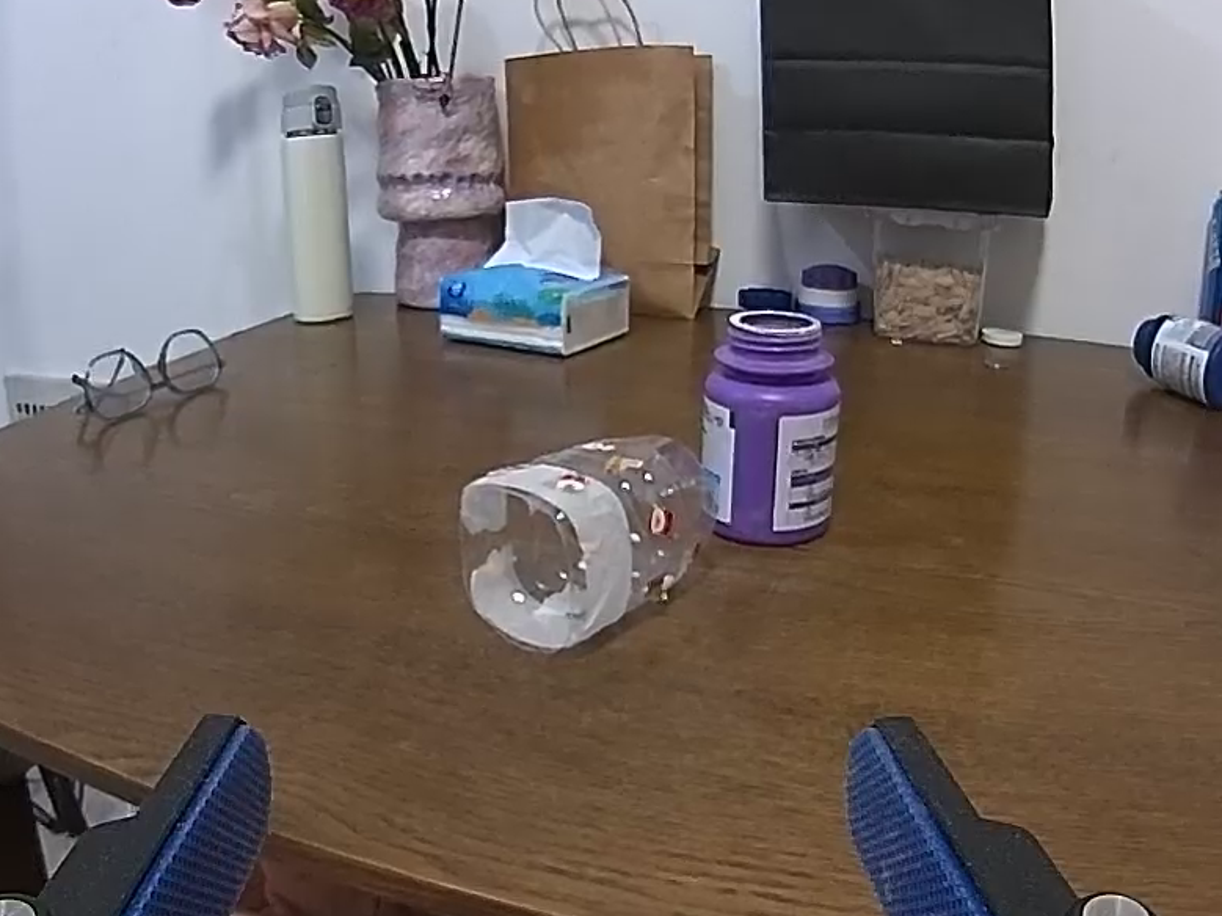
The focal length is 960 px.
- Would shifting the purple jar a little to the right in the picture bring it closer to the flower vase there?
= no
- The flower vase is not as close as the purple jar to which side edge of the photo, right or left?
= right
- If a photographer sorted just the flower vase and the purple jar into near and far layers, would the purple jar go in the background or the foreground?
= the foreground
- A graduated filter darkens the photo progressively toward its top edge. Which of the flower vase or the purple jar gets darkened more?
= the flower vase
